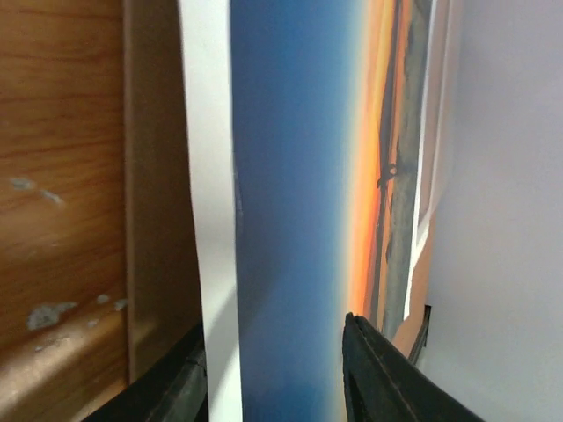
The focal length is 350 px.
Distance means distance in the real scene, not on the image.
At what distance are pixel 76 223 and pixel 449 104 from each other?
1.545 feet

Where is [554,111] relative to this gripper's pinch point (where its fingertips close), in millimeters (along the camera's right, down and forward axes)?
(348, -163, 336)

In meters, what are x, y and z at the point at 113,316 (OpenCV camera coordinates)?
(-0.039, 0.025, 0.081)

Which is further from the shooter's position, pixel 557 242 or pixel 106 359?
pixel 557 242

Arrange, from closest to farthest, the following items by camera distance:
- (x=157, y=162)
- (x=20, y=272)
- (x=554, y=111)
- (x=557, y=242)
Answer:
(x=20, y=272), (x=157, y=162), (x=554, y=111), (x=557, y=242)

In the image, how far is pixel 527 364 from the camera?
53.6 cm

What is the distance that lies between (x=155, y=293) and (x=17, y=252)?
3.4 centimetres

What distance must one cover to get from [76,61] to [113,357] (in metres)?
0.066

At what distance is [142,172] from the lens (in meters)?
0.082

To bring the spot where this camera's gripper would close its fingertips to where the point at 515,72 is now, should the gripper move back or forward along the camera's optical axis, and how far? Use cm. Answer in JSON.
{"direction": "forward", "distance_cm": 34.4}

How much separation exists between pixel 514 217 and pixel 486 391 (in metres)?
0.315

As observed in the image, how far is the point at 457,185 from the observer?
51.4 centimetres

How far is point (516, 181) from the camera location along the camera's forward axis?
474 millimetres

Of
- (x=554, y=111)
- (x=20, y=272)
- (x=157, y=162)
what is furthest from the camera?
(x=554, y=111)

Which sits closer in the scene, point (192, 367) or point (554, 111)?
point (192, 367)

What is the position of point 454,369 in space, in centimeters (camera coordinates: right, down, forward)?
(31.2, 28.0, 60.5)

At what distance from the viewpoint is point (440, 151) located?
0.422 m

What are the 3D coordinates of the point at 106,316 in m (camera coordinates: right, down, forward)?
(-0.040, 0.024, 0.079)

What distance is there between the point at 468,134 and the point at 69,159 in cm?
53.2

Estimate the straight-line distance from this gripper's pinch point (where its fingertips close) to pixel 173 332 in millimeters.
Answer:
31

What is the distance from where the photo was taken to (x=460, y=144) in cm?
49.5

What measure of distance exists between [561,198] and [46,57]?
573mm

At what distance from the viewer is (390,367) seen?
0.063 meters

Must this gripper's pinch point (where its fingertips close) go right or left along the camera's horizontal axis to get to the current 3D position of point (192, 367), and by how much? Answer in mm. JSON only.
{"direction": "left", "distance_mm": 19}

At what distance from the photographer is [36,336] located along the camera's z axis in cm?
6.7

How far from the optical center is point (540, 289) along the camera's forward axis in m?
0.497

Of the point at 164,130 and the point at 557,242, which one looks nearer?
the point at 164,130
